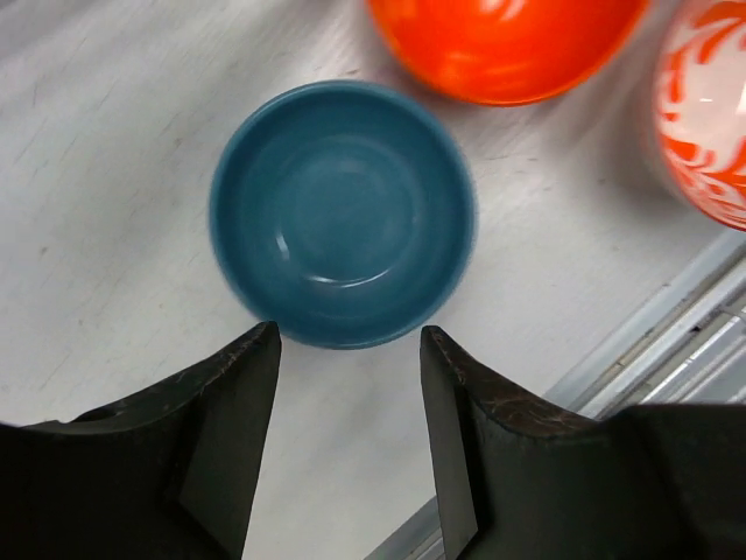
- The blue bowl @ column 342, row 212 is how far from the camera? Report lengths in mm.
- Approximately 236 millimeters.
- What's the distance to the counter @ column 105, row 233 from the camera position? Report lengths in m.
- Maybe 0.241 meters.
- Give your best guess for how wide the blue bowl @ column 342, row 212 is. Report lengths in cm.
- I'd put it at 11.6 centimeters.
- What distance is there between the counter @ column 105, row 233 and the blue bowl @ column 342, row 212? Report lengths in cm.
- approx 12.6 centimeters
